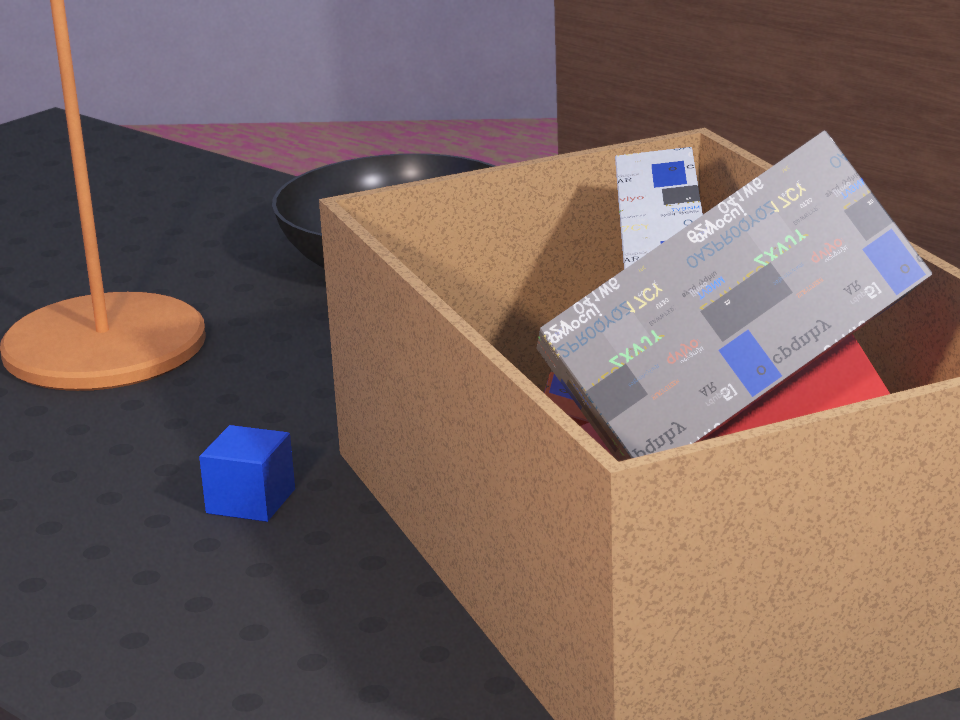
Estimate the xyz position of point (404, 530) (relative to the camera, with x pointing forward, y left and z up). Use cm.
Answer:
(111.2, 4.4, -9.9)

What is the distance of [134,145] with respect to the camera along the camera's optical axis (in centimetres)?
177.4

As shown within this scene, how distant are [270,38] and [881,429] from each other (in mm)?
3080

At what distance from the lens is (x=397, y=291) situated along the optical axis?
103.3cm

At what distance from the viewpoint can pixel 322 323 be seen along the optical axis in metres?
1.39

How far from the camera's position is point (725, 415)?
3.020ft

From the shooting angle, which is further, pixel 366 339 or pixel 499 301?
pixel 499 301

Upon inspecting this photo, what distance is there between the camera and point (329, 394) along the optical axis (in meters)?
1.28

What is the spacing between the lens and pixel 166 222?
1589 mm

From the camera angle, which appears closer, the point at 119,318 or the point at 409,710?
the point at 409,710

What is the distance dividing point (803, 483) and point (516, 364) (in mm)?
387

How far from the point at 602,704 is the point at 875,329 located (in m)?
0.31

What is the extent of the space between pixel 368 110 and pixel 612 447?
9.749ft

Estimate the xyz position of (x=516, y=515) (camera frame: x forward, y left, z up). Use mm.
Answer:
(934, -18, -76)

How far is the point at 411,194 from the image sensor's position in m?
1.15

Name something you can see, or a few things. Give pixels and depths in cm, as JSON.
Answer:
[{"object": "box", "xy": [732, 304], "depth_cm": 92.9}]

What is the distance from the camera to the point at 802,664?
0.90 metres

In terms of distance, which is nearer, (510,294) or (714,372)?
(714,372)
